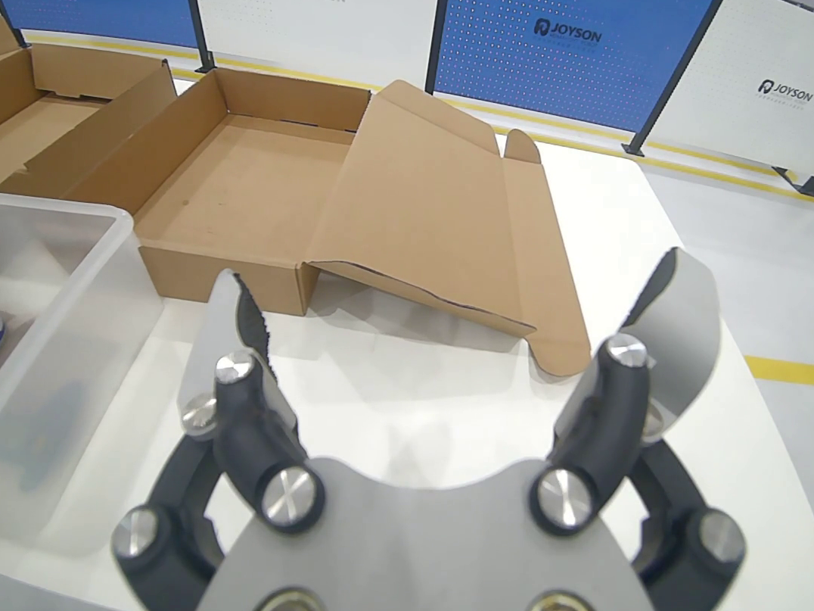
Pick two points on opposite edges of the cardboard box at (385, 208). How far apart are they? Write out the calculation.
Real size ≈ 48.1 cm
Endpoints: (112, 153), (562, 245)
Size in the image = √((562 − 112)² + (245 − 153)²) = 459 px
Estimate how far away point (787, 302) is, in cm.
161.4
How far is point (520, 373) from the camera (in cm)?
31.1
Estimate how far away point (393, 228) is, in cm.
33.0
